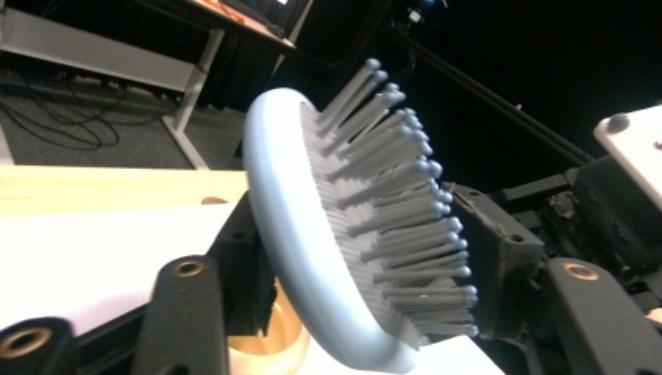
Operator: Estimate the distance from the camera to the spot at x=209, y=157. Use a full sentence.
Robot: From the viewpoint of this photo, the spot at x=209, y=157 is 180.2 centimetres away.
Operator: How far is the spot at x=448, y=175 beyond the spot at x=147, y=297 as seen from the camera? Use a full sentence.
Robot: The difference in camera distance, the spot at x=448, y=175 minus the spot at x=147, y=297, is 100.9 centimetres.
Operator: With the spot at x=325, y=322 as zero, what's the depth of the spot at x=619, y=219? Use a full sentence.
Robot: The spot at x=619, y=219 is more remote from the camera than the spot at x=325, y=322 by 6.1 centimetres.
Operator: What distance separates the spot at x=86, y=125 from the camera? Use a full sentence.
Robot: From the viewpoint of this photo, the spot at x=86, y=125 is 147.4 centimetres away.
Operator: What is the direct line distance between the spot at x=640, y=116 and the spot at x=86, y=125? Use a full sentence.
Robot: distance from the spot at x=640, y=116 to the spot at x=86, y=125 is roughly 181.3 centimetres
